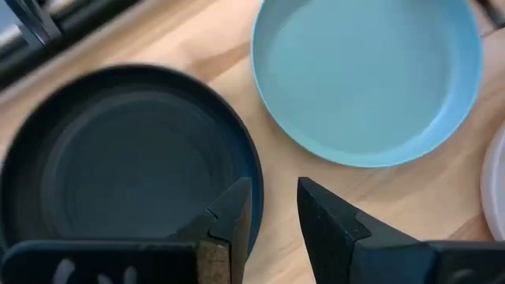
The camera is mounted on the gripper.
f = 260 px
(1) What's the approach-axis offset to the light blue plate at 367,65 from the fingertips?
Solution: around 13.2 cm
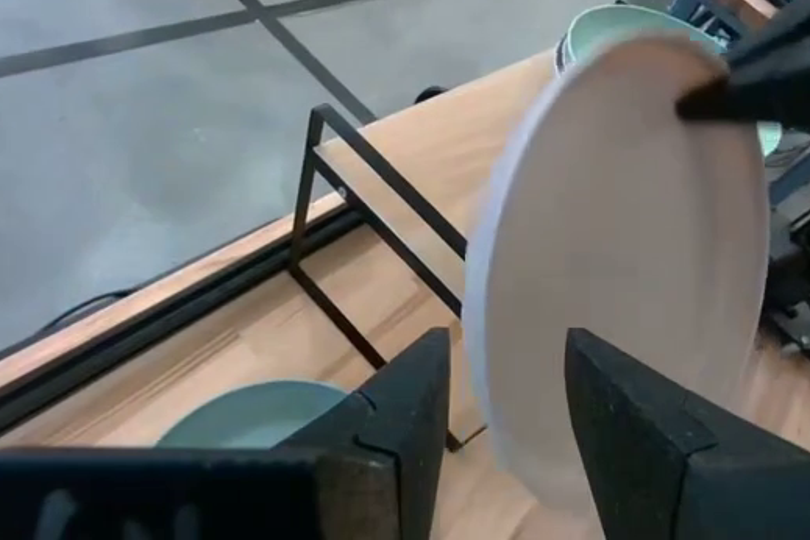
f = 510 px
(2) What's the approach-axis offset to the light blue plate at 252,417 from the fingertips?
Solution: around 19.5 cm
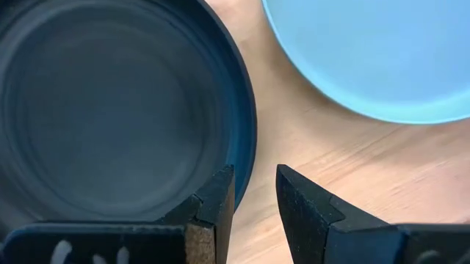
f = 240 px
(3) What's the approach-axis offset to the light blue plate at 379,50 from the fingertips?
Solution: around 5.7 cm
